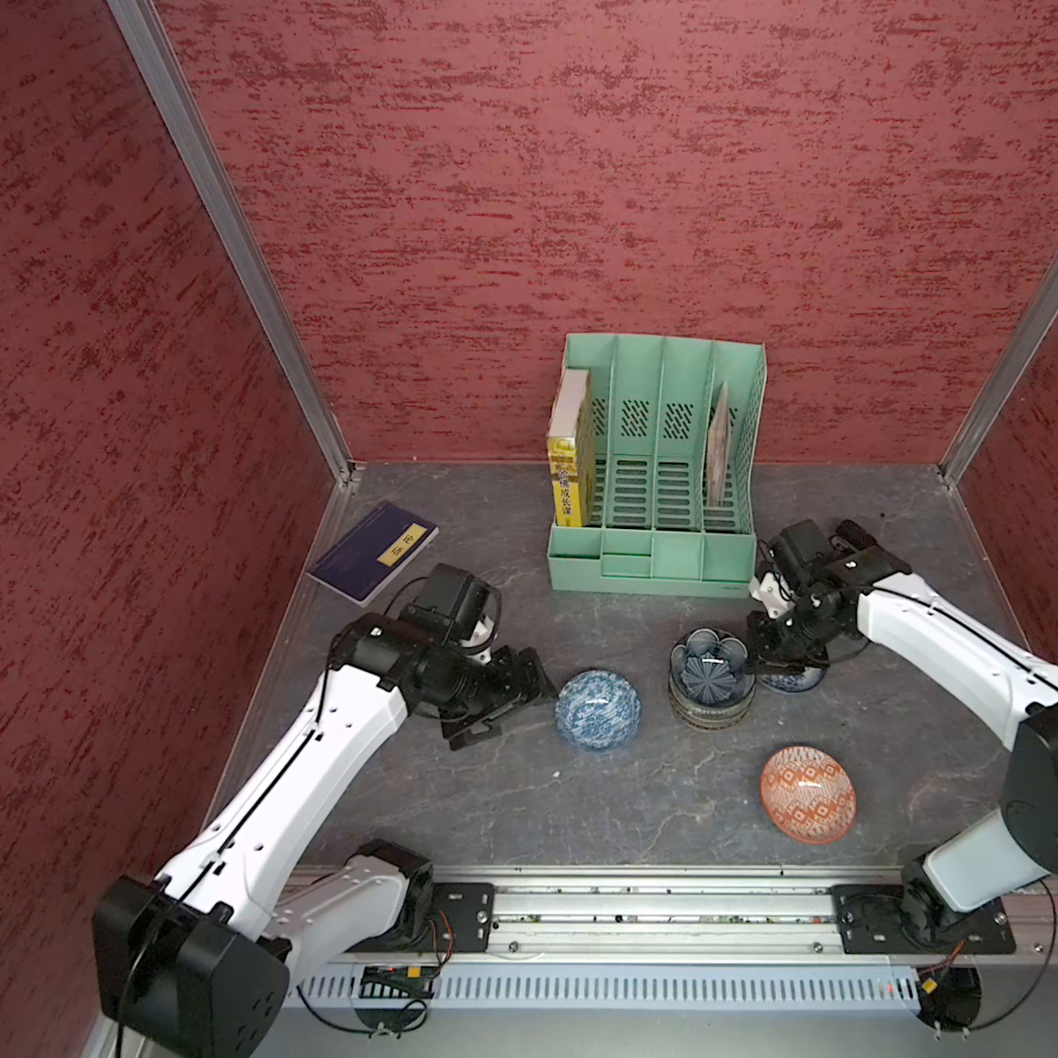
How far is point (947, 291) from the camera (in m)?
0.990
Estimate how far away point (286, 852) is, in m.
0.432
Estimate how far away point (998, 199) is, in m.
0.880
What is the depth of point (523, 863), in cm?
80.2
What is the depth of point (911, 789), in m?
0.858
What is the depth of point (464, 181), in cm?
86.3
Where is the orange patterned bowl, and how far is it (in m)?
(806, 791), 0.841 m
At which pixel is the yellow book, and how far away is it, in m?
(570, 431), 0.906 m
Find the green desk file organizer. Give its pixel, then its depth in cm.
(675, 420), 118.2 cm
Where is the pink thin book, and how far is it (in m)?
(718, 429), 1.028 m
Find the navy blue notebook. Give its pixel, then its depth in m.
(368, 554), 1.092 m
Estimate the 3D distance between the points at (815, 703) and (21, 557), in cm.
94.2
